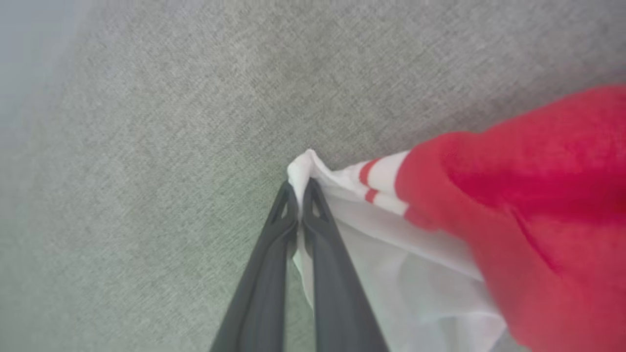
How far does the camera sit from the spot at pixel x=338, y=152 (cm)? 9.9 centimetres
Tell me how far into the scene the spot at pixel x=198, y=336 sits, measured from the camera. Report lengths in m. 0.123 metres
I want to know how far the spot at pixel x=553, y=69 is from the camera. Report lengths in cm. 8.1 centimetres
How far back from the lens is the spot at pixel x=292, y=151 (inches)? 4.1 inches
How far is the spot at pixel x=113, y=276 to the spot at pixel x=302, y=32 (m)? 0.165 metres
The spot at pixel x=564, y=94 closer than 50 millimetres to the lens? No
